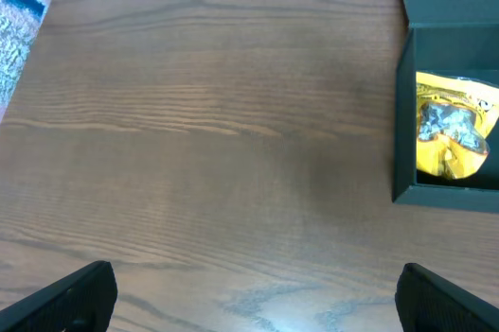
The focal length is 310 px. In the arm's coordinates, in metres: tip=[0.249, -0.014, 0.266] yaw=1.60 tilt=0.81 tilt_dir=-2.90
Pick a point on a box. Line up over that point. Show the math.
Box: pixel (479, 39)
Going straight down, the gripper lands at: (302, 277)
Error right in the picture ≈ 0.203 m
Error up in the picture ≈ 0.246 m
Picture right, in the arm's axes = (cos(yaw), sin(yaw)) = (cos(1.60), sin(1.60)) = (-0.029, 1.000)
Picture up, in the arm's axes = (-sin(yaw), cos(yaw)) = (-1.000, -0.029)
Move = error right × picture right + error up × picture up = 0.203 × (-0.029, 1.000) + 0.246 × (-1.000, -0.029) = (-0.252, 0.196) m
Target = tip + move = (0.249, -0.014) + (-0.252, 0.196) = (-0.003, 0.182) m
Length of the move = √((-0.252)² + 0.196²) = 0.319 m
Already lined up (within 0.02 m)? 0.319 ≥ 0.02, so no
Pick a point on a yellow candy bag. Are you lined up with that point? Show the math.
Yellow candy bag: pixel (460, 103)
Going straight down, the gripper lands at: (302, 277)
Error right in the picture ≈ 0.178 m
Error up in the picture ≈ 0.179 m
Picture right, in the arm's axes = (cos(yaw), sin(yaw)) = (cos(1.60), sin(1.60)) = (-0.029, 1.000)
Picture up, in the arm's axes = (-sin(yaw), cos(yaw)) = (-1.000, -0.029)
Move = error right × picture right + error up × picture up = 0.178 × (-0.029, 1.000) + 0.179 × (-1.000, -0.029) = (-0.184, 0.173) m
Target = tip + move = (0.249, -0.014) + (-0.184, 0.173) = (0.065, 0.159) m
Length of the move = √((-0.184)² + 0.173²) = 0.253 m
Lined up (within 0.02 m)? 0.253 ≥ 0.02, so no
